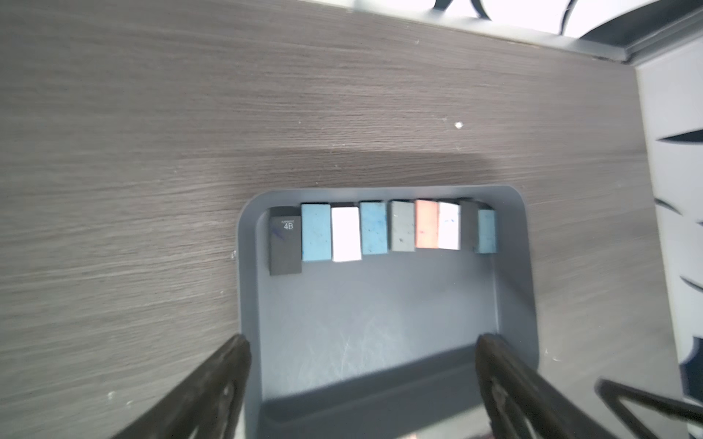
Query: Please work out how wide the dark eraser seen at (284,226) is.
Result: roughly 2.5 centimetres
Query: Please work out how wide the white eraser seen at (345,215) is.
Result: roughly 2.5 centimetres
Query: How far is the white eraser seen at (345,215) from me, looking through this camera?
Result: roughly 21.4 centimetres
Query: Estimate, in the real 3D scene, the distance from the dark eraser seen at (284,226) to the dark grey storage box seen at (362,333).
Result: roughly 11.5 centimetres
